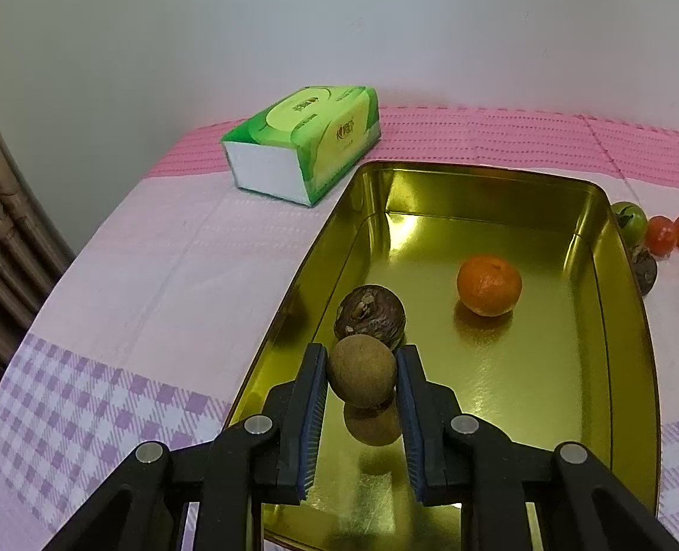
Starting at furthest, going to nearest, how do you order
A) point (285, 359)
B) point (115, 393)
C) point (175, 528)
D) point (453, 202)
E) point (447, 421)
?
point (453, 202), point (115, 393), point (285, 359), point (447, 421), point (175, 528)

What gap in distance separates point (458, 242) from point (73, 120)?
2.435 feet

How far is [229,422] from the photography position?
0.443 feet

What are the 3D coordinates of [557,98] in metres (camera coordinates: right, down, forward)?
(0.269, -0.220, 0.357)

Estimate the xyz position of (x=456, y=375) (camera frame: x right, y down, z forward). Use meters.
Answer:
(0.061, 0.054, 0.182)

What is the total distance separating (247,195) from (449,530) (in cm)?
31.2

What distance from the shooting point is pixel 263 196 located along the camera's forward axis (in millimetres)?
331

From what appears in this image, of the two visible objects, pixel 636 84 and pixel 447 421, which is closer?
pixel 447 421

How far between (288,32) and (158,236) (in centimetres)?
29.2

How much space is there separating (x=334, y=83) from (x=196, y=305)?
33.3 centimetres

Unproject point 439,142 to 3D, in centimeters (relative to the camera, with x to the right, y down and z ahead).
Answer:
(10.2, -13.7, 35.0)

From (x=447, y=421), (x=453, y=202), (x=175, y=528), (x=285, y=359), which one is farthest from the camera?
(x=453, y=202)

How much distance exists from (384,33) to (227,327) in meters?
0.37

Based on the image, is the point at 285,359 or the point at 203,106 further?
the point at 203,106

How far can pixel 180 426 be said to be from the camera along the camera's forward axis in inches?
7.27

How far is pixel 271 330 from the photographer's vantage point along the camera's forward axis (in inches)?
6.46

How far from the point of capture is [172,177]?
15.88 inches

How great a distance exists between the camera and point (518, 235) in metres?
0.24

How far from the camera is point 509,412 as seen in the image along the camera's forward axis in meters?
0.16

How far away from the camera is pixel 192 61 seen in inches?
16.88

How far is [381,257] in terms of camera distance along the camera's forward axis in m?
0.25

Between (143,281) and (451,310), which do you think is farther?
(143,281)

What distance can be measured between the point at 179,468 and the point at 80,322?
27.1 cm
